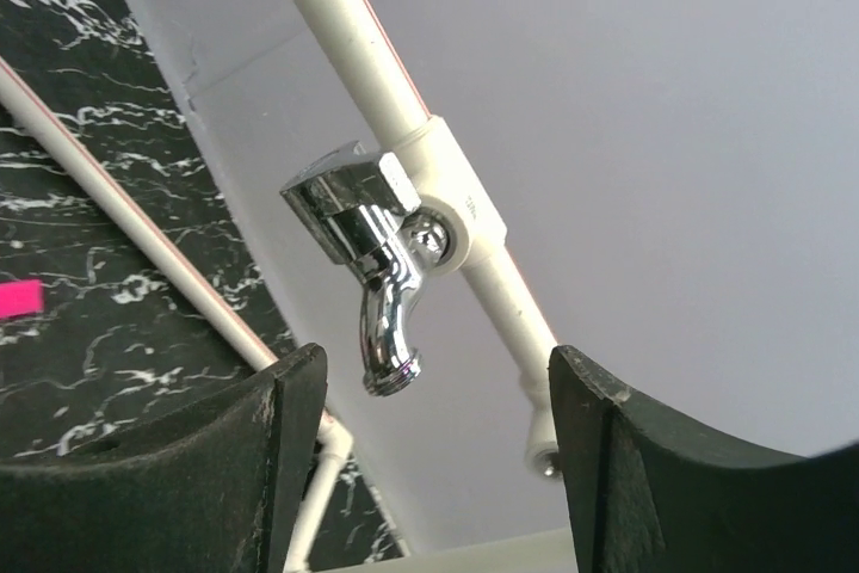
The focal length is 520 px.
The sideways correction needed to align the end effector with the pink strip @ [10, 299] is 33 centimeters to the left.
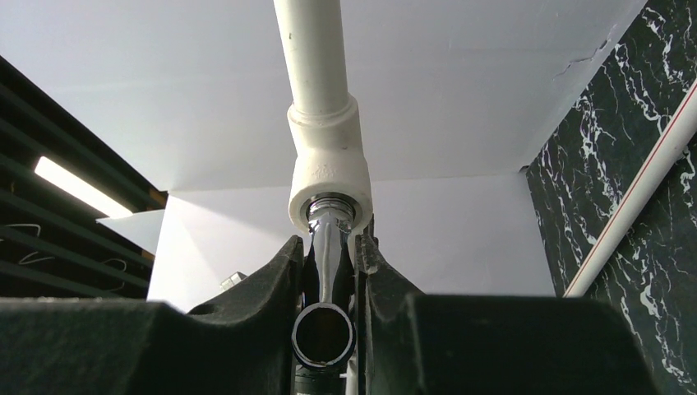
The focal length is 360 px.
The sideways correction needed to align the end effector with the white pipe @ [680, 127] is 37 centimeters to the right.
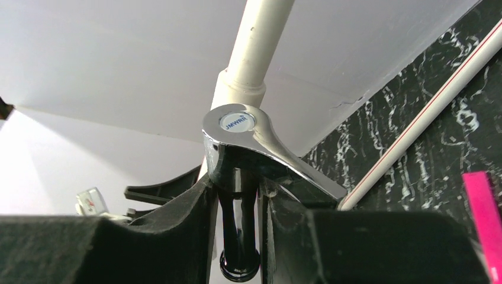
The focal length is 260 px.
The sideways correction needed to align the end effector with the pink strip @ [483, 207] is 32 centimeters to the right.
